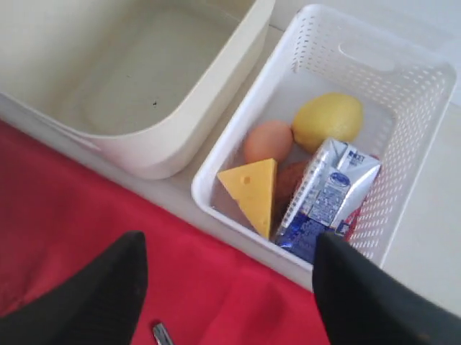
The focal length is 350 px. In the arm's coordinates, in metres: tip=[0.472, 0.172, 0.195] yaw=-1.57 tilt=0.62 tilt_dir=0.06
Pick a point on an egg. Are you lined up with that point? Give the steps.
Egg: pixel (268, 140)
Where the gripper would land if lowered vertically: (234, 256)
Gap right in the image ≈ 0.030 m
Gap up in the image ≈ 0.104 m
Image right, in the arm's axes = (cos(yaw), sin(yaw)) = (cos(-1.57), sin(-1.57)) = (0.001, -1.000)
Image up, in the arm's axes = (-sin(yaw), cos(yaw)) = (1.000, 0.001)
Move = gap right · image right + gap up · image up = 0.030 · (0.001, -1.000) + 0.104 · (1.000, 0.001) = (0.104, -0.030) m
New position = tip + move = (0.472, 0.172) + (0.104, -0.030) = (0.576, 0.142) m
Length of the move = √(0.104² + (-0.030)²) = 0.108 m
Lined up (within 0.02 m)? 0.108 ≥ 0.02, so no
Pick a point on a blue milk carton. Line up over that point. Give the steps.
Blue milk carton: pixel (328, 198)
Where the gripper would land if lowered vertically: (234, 256)
Gap right in the image ≈ 0.072 m
Gap up in the image ≈ 0.045 m
Image right, in the arm's axes = (cos(yaw), sin(yaw)) = (cos(-1.57), sin(-1.57)) = (0.001, -1.000)
Image up, in the arm's axes = (-sin(yaw), cos(yaw)) = (1.000, 0.001)
Move = gap right · image right + gap up · image up = 0.072 · (0.001, -1.000) + 0.045 · (1.000, 0.001) = (0.045, -0.072) m
New position = tip + move = (0.472, 0.172) + (0.045, -0.072) = (0.517, 0.100) m
Length of the move = √(0.045² + (-0.072)²) = 0.085 m
Lined up already (within 0.02 m)? 0.085 ≥ 0.02, so no
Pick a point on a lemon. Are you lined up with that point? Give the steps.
Lemon: pixel (328, 121)
Where the gripper would land if lowered vertically: (234, 256)
Gap right in the image ≈ 0.082 m
Gap up in the image ≈ 0.117 m
Image right, in the arm's axes = (cos(yaw), sin(yaw)) = (cos(-1.57), sin(-1.57)) = (0.001, -1.000)
Image up, in the arm's axes = (-sin(yaw), cos(yaw)) = (1.000, 0.001)
Move = gap right · image right + gap up · image up = 0.082 · (0.001, -1.000) + 0.117 · (1.000, 0.001) = (0.117, -0.082) m
New position = tip + move = (0.472, 0.172) + (0.117, -0.082) = (0.589, 0.090) m
Length of the move = √(0.117² + (-0.082)²) = 0.143 m
Lined up (within 0.02 m)? 0.143 ≥ 0.02, so no
